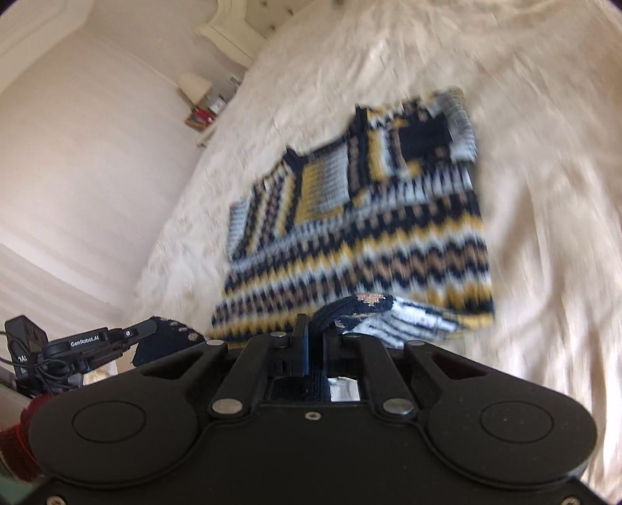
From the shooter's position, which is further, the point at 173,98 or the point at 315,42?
the point at 173,98

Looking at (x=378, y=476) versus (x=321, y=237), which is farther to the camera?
(x=321, y=237)

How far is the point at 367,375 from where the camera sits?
69mm

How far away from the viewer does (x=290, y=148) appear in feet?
1.674

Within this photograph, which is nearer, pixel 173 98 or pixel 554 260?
pixel 554 260

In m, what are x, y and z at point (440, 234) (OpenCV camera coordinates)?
(0.113, -0.019, 0.242)

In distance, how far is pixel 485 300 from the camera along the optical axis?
183mm

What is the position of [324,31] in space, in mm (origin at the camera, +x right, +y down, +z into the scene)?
(38, -870, 878)

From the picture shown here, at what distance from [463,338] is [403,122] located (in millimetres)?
284

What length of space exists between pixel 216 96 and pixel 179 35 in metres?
0.558

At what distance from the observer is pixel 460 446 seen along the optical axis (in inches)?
1.59

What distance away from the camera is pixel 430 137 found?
0.300 meters

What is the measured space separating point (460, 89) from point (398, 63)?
0.187 meters

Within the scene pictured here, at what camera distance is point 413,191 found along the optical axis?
0.941ft

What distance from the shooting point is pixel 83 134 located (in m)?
1.166

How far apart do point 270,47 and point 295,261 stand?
4.292 feet

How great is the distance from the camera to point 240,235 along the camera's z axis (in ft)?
1.618

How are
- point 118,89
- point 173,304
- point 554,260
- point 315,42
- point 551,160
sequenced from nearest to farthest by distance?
point 554,260 → point 551,160 → point 173,304 → point 315,42 → point 118,89

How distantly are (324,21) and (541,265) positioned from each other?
128.2 centimetres

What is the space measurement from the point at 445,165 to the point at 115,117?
1907mm

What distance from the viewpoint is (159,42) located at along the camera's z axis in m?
1.374

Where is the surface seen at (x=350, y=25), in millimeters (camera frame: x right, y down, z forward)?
(119, -763, 733)

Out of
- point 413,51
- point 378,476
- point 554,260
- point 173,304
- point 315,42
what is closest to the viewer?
point 378,476
